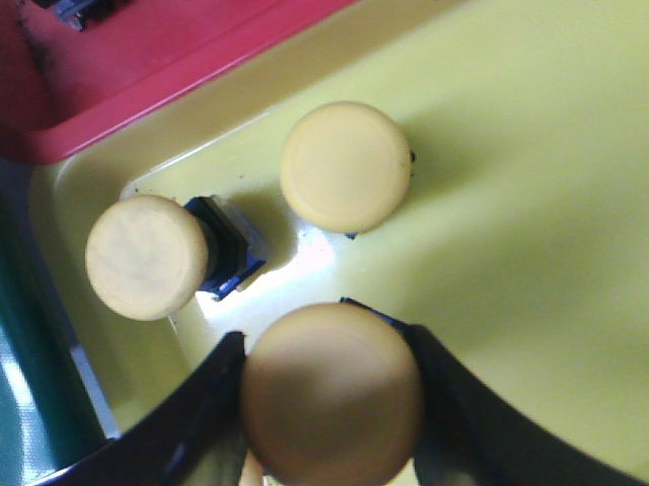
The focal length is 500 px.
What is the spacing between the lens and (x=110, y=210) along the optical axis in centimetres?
15.5

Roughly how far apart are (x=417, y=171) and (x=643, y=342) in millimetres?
115

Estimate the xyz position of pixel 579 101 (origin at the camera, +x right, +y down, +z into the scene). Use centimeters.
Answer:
(10.6, -5.4, 20.8)

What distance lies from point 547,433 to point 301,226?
0.160 metres

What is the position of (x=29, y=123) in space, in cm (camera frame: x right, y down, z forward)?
(-12.6, -4.7, 21.8)

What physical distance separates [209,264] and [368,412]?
97mm

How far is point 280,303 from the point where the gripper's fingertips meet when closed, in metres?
0.111

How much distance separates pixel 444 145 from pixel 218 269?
109 millimetres

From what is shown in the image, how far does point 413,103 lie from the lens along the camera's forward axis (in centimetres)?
21.7

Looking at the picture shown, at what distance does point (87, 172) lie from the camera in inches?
8.41

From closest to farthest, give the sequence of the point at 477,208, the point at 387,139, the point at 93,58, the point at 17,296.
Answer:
1. the point at 387,139
2. the point at 17,296
3. the point at 477,208
4. the point at 93,58

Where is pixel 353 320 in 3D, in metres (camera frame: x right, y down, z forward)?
(0.006, 0.017, 0.098)

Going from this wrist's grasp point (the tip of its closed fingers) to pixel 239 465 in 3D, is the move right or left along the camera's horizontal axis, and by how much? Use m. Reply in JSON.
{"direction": "left", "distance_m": 0.019}

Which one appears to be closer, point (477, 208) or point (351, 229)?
point (351, 229)

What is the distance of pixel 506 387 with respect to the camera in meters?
0.212

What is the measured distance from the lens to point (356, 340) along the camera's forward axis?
9.5 centimetres

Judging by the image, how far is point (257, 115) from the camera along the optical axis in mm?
225

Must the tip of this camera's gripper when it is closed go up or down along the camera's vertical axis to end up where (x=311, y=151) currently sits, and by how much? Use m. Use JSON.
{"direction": "up", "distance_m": 0.055}

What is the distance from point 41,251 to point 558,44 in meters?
0.228

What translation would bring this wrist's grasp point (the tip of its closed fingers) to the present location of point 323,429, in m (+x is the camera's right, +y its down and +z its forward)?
(-0.003, 0.004, -0.025)

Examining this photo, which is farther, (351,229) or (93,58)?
(93,58)

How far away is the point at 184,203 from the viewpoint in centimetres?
23.1

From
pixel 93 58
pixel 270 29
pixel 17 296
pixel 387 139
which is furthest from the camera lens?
pixel 93 58

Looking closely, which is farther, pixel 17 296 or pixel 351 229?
pixel 17 296

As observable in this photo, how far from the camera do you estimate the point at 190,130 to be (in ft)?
0.715

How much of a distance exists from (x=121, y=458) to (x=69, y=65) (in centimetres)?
22.1

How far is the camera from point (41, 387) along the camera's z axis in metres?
0.168
